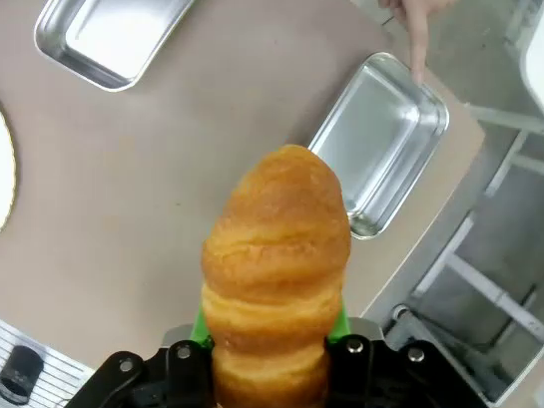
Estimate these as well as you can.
What's farther from the viewpoint: the surface at (353, 128) or the surface at (463, 63)?
the surface at (463, 63)
How far does the surface at (482, 217) lie from the point of view of this shot?
1477 mm
nearer the camera? the surface at (66, 5) or the surface at (186, 196)
the surface at (66, 5)
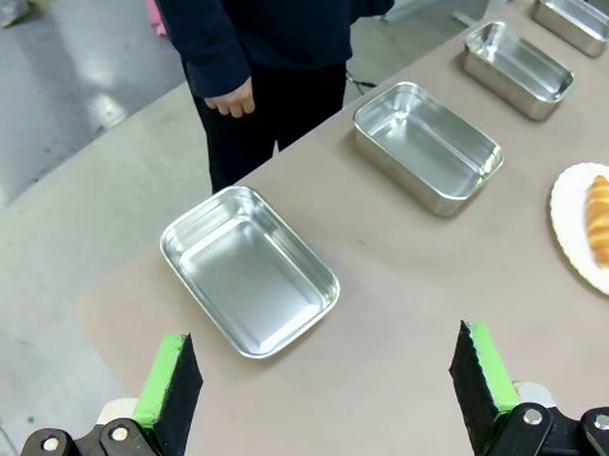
What's farther from the viewpoint: the surface at (582, 64) or the surface at (127, 301)?
the surface at (582, 64)
How far does the surface at (588, 290) lie from the point of view of this shot?
525 mm
nearer the camera? the surface at (413, 45) or the surface at (558, 65)
the surface at (558, 65)
